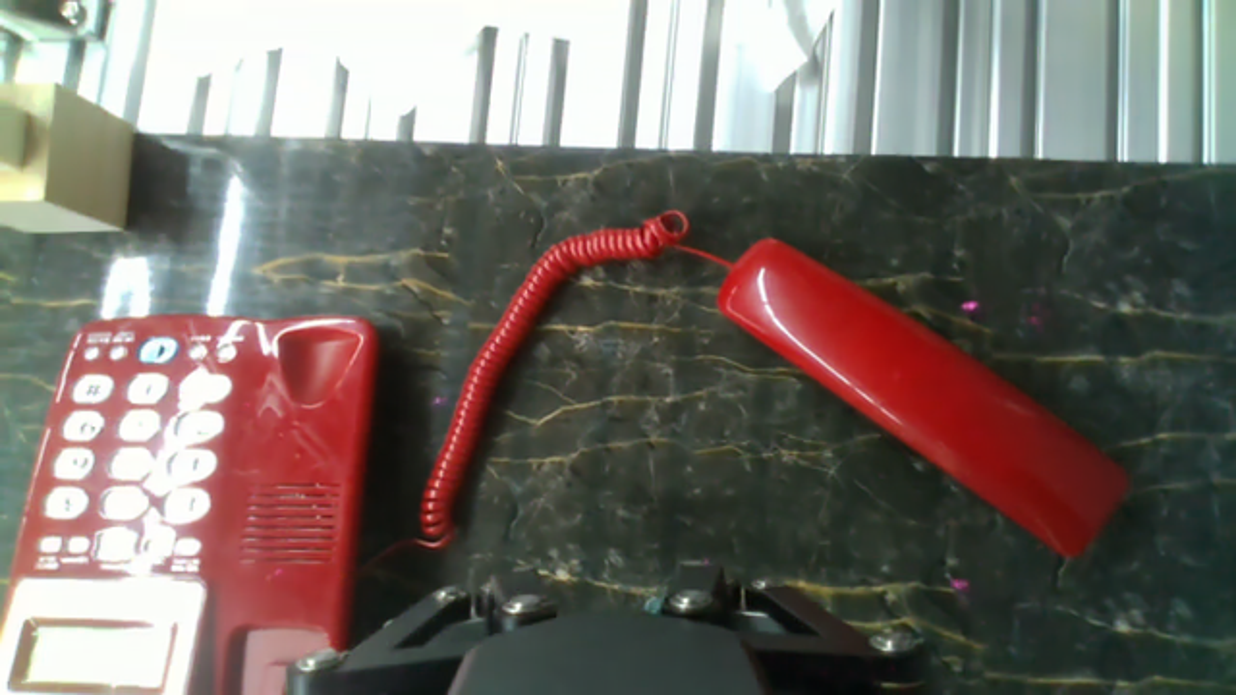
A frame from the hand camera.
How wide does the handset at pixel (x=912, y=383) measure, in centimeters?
4.5
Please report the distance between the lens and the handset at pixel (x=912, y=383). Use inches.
14.9
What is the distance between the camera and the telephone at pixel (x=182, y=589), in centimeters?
39.0
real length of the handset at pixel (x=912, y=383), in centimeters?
19.2
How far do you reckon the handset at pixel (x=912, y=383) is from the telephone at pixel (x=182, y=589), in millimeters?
335
